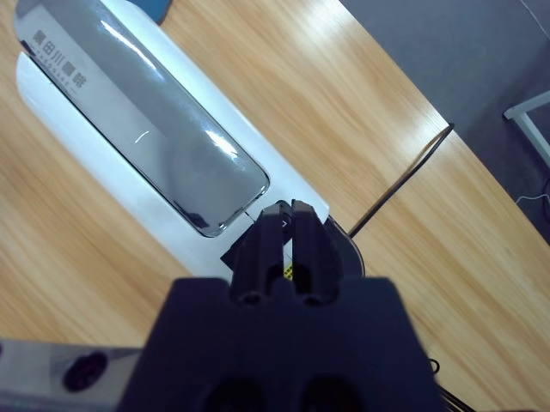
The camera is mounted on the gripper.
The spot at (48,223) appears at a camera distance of 12 inches.
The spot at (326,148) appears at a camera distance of 15 inches.
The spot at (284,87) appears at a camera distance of 15 inches.
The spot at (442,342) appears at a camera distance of 15 inches.
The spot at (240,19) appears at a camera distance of 15 inches.
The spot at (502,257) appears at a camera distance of 17 inches.
